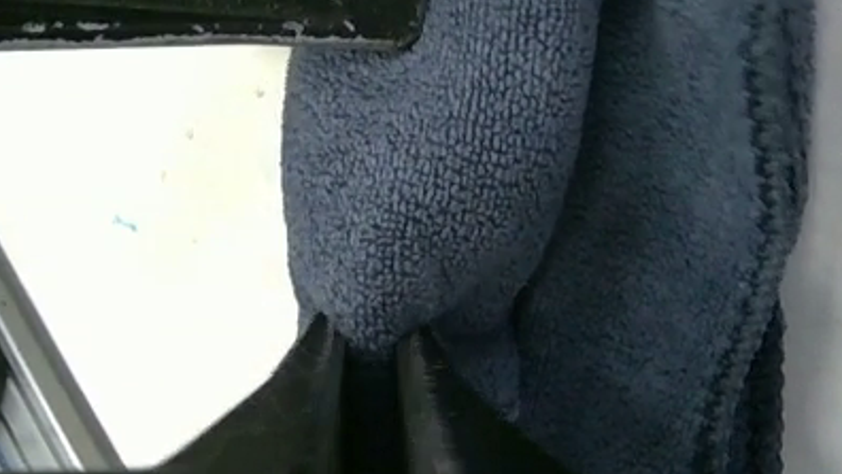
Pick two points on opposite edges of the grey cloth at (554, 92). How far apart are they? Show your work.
Physical size ≈ 8.3 cm
Edges: (290, 79), (806, 106)
Apparent size = √((806 - 290)² + (106 - 79)²) = 517 px
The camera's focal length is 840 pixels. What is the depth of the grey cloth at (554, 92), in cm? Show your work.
Distance from the camera = focal length · physical size / apparent size = 840 · 8.3 / 517 = 13.5 cm
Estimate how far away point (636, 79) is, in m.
0.142
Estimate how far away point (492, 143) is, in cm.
12.8
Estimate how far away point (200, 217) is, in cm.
25.4
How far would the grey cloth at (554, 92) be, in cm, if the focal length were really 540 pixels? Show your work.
Distance from the camera = focal length · physical size / apparent size = 540 · 8.3 / 517 = 8.7 cm
